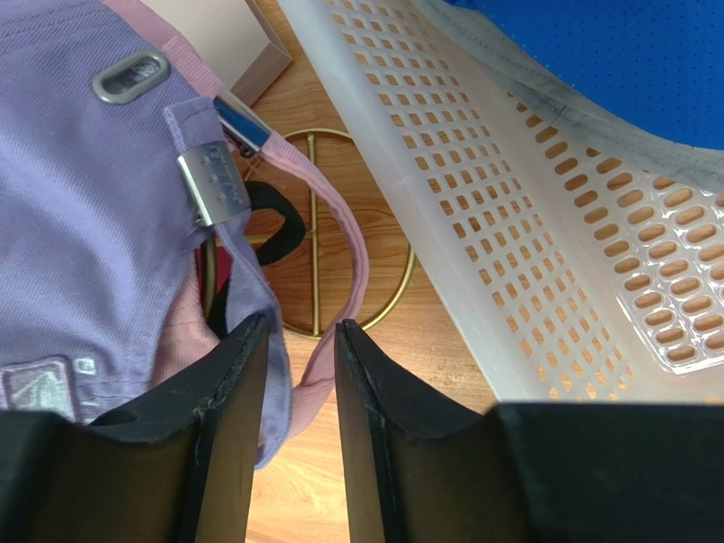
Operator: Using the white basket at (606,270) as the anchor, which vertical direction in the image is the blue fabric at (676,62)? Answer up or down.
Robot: Up
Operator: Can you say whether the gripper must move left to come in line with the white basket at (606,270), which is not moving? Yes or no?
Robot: No
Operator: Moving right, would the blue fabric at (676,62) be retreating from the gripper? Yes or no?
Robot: Yes
